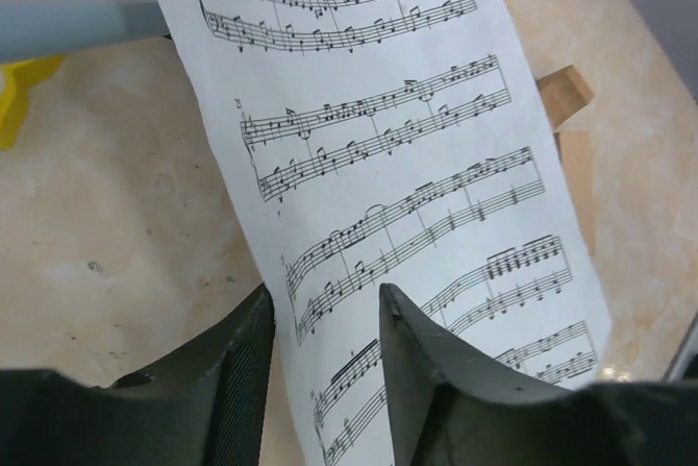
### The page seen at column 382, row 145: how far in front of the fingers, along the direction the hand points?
It's 9.8 centimeters.

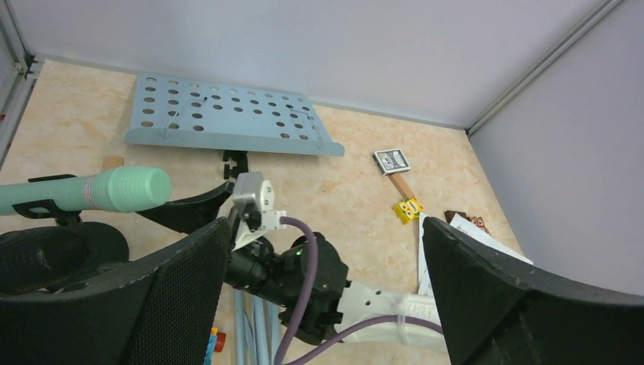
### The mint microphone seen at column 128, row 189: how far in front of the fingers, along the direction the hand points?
It's 10.3 centimeters.

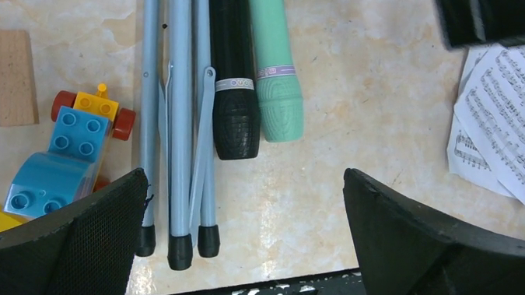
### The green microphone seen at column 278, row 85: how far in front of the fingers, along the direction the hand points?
It's 14.9 centimeters.

